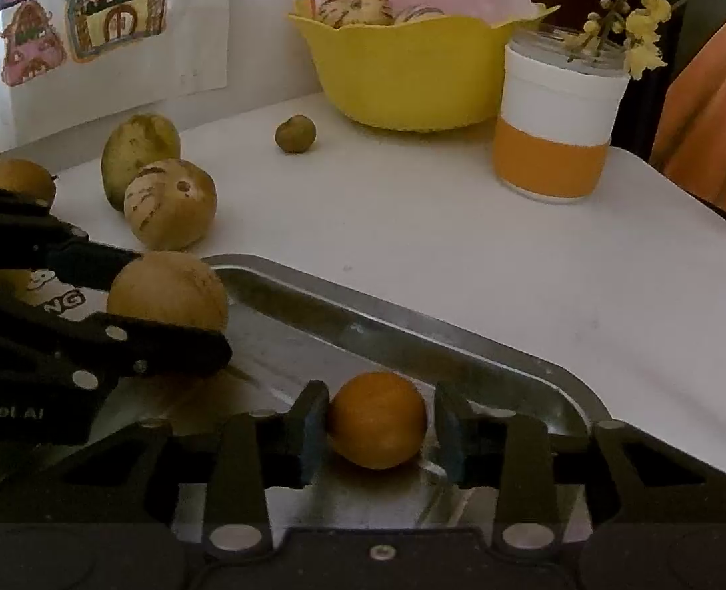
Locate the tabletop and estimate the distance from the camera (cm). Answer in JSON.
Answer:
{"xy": [511, 253], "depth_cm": 26.3}

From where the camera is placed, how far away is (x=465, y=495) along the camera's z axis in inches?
5.99

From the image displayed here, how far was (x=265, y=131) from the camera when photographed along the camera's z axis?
15.07 inches

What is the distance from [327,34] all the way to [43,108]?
0.692ft

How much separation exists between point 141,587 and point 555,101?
0.298 meters

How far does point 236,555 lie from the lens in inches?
2.10

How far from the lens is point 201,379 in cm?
18.9

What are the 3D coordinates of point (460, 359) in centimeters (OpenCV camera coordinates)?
(3.7, 2.5, 18.5)

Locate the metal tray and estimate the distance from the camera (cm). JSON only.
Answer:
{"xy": [483, 355], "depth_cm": 18.3}

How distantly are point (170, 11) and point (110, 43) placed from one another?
0.177 feet

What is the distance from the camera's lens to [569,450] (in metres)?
0.084

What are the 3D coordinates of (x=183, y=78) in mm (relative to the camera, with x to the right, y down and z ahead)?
(-148, -174, 360)

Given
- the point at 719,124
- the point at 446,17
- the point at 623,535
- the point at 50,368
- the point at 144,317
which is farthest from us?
the point at 719,124

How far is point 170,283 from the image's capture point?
162 mm

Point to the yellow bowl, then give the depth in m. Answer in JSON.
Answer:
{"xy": [411, 75], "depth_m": 0.313}

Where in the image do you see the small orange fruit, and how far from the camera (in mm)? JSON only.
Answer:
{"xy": [375, 419], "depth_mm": 143}

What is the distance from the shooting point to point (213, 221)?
0.280m

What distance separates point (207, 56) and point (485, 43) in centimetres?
22.3

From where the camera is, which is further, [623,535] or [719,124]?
[719,124]

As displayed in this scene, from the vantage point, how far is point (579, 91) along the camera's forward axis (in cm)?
25.4
